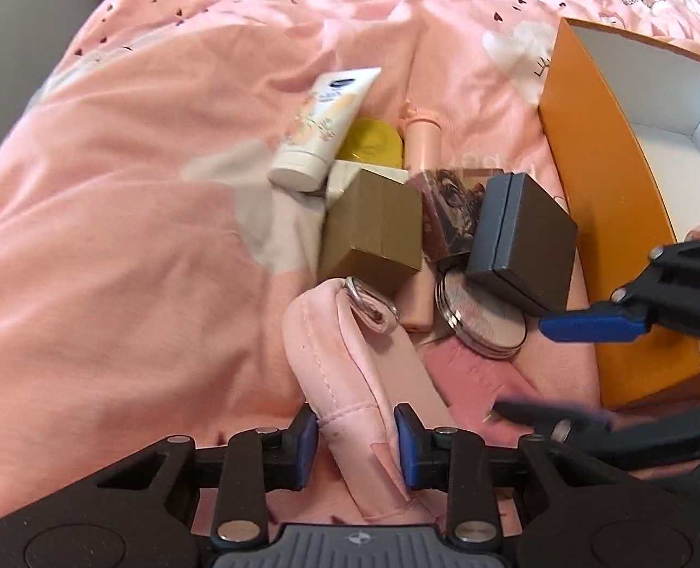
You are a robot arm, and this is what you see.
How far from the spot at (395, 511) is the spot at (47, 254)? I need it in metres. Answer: 0.171
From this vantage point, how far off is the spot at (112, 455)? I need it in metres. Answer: 0.121
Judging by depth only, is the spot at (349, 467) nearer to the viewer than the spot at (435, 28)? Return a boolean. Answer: True
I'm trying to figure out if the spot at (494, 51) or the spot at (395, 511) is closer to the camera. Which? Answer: spot at (395, 511)
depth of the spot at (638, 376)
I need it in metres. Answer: 0.191
